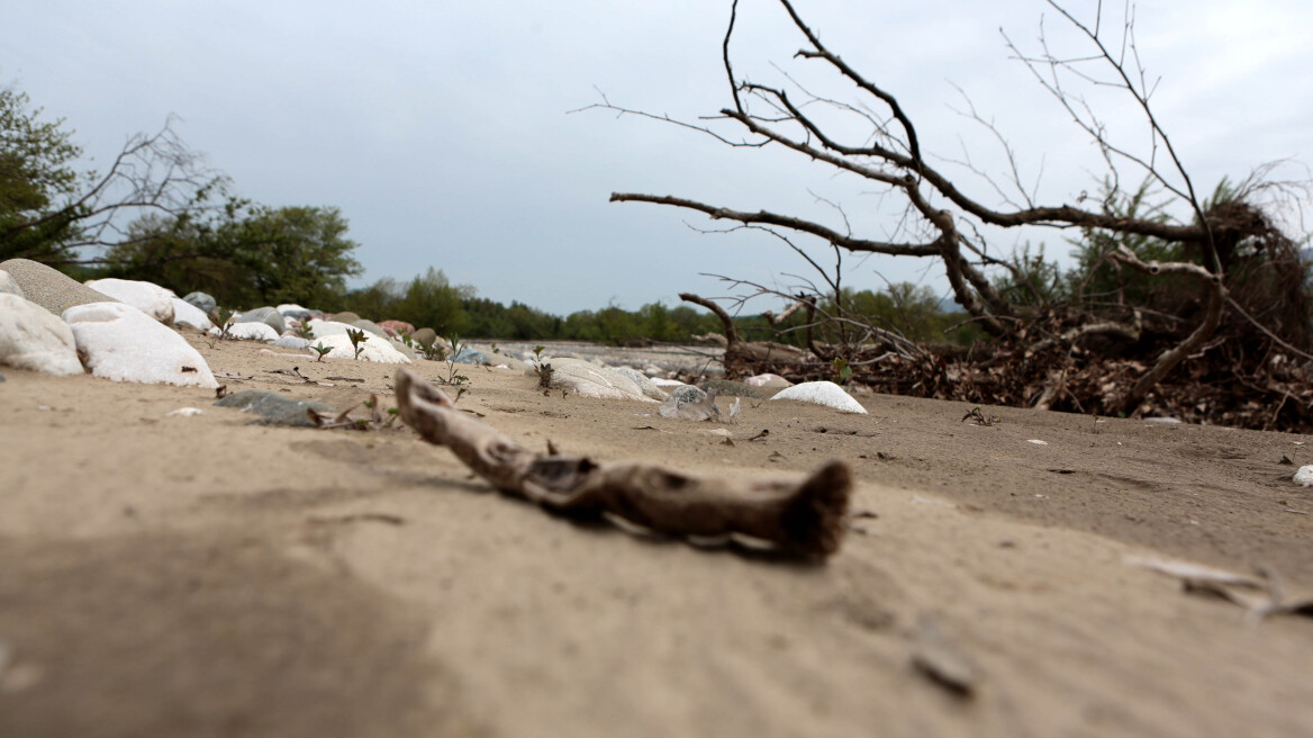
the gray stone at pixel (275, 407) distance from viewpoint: 0.844 m.
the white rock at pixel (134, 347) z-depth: 1.032 m.
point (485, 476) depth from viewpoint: 0.635 m.
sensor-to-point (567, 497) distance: 0.578 m.
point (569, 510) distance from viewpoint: 0.584 m.
